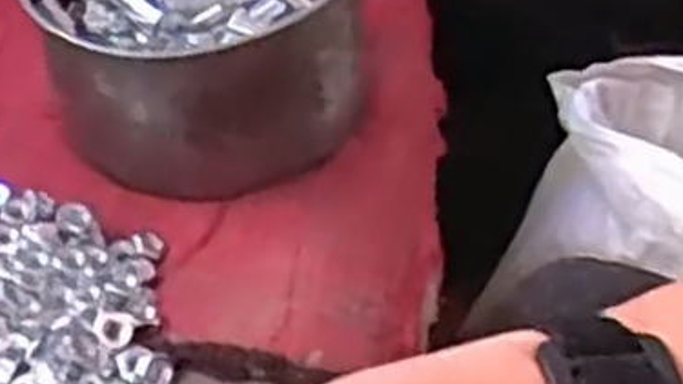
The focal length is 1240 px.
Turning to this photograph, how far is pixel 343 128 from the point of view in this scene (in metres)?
0.51

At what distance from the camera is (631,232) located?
1.829ft

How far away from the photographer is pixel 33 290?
0.44 meters

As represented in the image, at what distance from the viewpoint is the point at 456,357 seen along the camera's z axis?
32.8 centimetres

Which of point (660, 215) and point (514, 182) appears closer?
point (660, 215)

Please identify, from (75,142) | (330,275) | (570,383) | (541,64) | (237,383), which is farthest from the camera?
(541,64)

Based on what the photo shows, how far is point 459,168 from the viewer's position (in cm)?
90.9

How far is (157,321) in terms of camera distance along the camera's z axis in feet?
1.46

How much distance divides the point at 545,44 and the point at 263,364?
0.50 metres

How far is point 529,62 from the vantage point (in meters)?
0.87

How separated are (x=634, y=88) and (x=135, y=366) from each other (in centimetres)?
35.6

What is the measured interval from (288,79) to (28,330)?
138mm

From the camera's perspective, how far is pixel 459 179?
0.91 metres

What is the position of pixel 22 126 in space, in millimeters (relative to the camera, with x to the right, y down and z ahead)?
(-137, -28, 531)

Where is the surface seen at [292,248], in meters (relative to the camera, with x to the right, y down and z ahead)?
(-0.019, 0.022, 0.477)

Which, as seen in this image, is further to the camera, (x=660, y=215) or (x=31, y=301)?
(x=660, y=215)

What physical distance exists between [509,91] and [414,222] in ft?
1.29

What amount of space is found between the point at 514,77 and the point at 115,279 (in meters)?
0.48

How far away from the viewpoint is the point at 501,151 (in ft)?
2.96

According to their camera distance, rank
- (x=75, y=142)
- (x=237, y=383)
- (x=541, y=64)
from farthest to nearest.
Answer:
(x=541, y=64), (x=75, y=142), (x=237, y=383)

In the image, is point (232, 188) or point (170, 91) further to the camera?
point (232, 188)

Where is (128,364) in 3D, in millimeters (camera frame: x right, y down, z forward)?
(-72, 59, 423)
